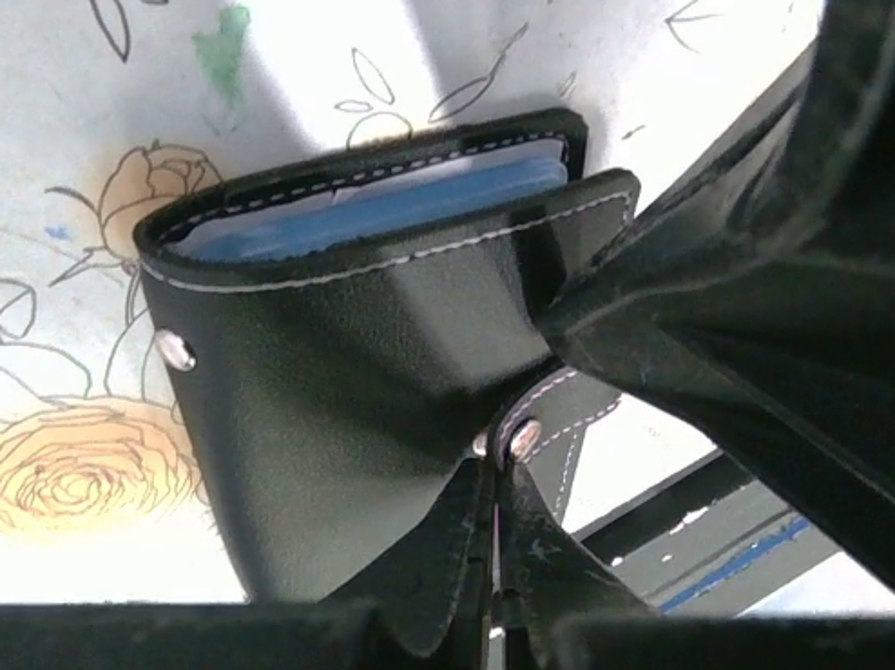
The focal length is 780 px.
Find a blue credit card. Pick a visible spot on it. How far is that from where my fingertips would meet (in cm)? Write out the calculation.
Where the fingertips would meet: at (496, 463), depth: about 14.9 cm
Blue credit card: at (276, 238), depth: about 10.8 cm
Forward = object depth - fingertip depth = 10.8 - 14.9 = -4.1 cm
Right of the fingertips: about -3.0 cm
Down from the fingertips: about -3.6 cm
Total distance = sqrt(forward^2 + right^2 + down^2) = sqrt((-4.1)^2 + (-3.0)^2 + (-3.6)^2) = 6.2 cm
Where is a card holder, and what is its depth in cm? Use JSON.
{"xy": [357, 346], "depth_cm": 11.9}
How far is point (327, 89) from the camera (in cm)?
10.6
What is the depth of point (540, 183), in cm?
12.3
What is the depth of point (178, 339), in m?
0.106
